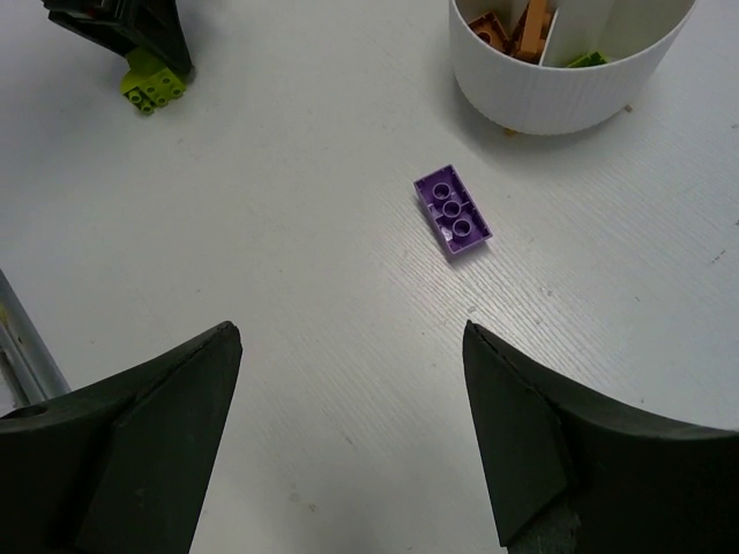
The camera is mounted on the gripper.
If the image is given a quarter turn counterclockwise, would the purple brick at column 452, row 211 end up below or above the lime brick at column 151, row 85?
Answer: Above
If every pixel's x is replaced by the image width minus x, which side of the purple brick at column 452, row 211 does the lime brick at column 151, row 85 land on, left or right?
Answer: Right
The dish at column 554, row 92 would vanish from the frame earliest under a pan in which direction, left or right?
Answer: Left
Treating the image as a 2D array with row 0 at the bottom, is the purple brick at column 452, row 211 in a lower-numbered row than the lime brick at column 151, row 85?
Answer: Yes
